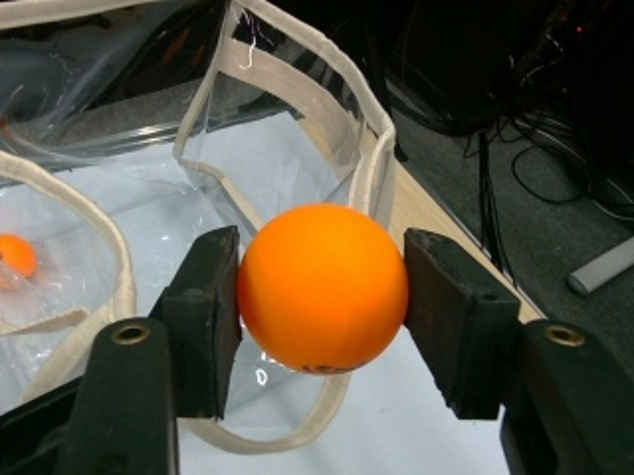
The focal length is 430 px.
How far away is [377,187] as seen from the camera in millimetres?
196

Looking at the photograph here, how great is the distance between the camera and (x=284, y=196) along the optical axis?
0.431 meters

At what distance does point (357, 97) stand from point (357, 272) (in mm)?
172

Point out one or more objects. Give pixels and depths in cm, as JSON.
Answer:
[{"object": "orange ball", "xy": [323, 287], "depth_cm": 8.5}]

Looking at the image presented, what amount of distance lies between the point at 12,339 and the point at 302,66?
285mm

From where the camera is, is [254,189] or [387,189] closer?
[387,189]

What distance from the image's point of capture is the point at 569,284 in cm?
127.8

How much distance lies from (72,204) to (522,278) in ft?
4.283

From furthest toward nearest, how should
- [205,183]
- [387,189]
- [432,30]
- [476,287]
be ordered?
[432,30] → [205,183] → [387,189] → [476,287]

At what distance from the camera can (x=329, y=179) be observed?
459mm

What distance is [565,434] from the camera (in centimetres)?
5.4

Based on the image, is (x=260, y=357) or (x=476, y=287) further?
(x=260, y=357)

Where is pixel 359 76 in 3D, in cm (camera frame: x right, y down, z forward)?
(2.3, -8.9, 23.9)

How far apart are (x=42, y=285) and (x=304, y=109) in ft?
0.801

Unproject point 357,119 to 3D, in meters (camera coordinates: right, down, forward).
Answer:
(0.022, -0.066, 0.244)

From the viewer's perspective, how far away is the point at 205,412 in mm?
75

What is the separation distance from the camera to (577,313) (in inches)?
48.82

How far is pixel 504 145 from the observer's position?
63.09 inches
